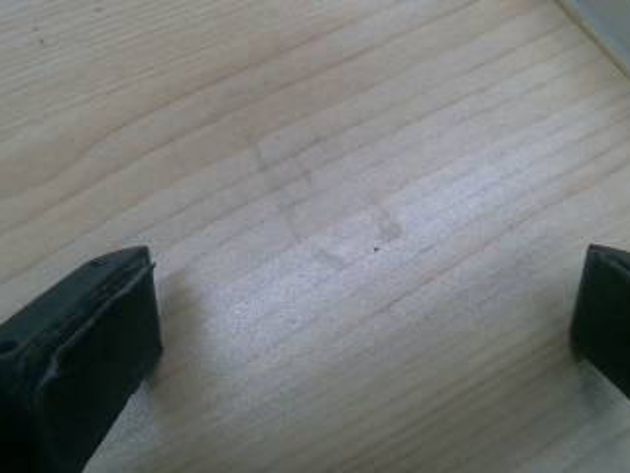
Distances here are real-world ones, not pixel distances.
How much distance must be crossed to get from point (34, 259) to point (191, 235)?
0.127 feet

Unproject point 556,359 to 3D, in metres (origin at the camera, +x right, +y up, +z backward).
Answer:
(0.055, -0.028, -0.095)

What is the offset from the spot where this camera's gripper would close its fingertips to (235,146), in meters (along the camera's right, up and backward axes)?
(-0.032, 0.030, 0.000)

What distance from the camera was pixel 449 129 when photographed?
4.47 inches

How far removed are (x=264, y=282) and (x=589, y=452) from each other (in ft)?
0.261

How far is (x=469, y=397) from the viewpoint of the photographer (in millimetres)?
93

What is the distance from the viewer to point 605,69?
0.119 m

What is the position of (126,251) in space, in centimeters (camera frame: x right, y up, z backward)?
(-3.6, -0.3, -8.2)

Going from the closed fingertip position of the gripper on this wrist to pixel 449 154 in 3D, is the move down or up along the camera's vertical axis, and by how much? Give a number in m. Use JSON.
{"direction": "up", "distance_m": 0.028}

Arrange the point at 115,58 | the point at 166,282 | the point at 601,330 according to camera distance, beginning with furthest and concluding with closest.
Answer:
the point at 115,58 → the point at 166,282 → the point at 601,330

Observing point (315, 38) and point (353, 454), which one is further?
point (315, 38)

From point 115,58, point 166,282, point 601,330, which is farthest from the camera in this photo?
point 115,58

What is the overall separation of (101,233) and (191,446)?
0.055 meters

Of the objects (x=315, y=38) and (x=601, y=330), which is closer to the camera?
(x=601, y=330)

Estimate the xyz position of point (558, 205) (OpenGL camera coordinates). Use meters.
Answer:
(0.061, 0.008, -0.107)

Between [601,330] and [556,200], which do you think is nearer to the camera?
[601,330]

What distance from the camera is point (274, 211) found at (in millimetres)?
107

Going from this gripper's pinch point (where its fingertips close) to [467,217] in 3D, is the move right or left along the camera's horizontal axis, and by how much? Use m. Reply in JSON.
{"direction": "right", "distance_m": 0.027}

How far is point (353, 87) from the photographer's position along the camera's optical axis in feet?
0.387

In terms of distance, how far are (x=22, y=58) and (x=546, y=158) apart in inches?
5.87

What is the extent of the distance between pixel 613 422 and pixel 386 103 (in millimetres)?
92

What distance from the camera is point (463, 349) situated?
0.316 feet

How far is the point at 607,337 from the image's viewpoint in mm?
77

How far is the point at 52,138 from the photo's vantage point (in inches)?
4.49

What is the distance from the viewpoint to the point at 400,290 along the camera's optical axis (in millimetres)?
101

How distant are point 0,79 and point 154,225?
66mm

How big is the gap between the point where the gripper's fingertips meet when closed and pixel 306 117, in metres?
0.041
